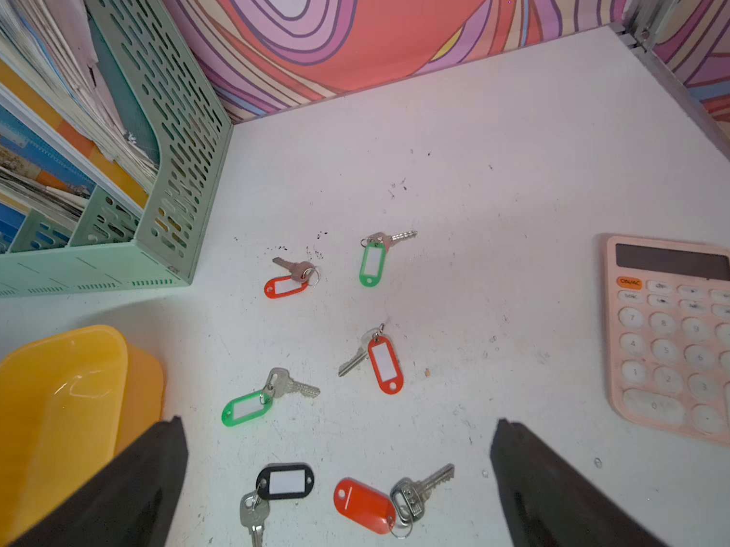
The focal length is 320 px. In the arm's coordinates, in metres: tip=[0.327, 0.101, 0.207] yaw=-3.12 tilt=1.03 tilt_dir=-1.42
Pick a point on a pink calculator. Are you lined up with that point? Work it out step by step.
Pink calculator: at (685, 339)
Where the gripper would land if lowered vertically: (396, 460)
Gap right in the picture ≈ 0.226 m
Gap up in the picture ≈ 0.077 m
Picture right, in the arm's axes = (cos(yaw), sin(yaw)) = (cos(-3.12), sin(-3.12)) = (-1.000, -0.022)
Picture up, in the arm's axes = (-sin(yaw), cos(yaw)) = (0.022, -1.000)
Move = gap right × picture right + gap up × picture up = 0.226 × (-1.000, -0.022) + 0.077 × (0.022, -1.000) = (-0.224, -0.082) m
Goal = tip + move = (0.327, 0.101) + (-0.224, -0.082) = (0.103, 0.019) m
Length of the move = √((-0.224)² + (-0.082)²) = 0.239 m
Lined up (within 0.02 m)? 0.239 ≥ 0.02, so no
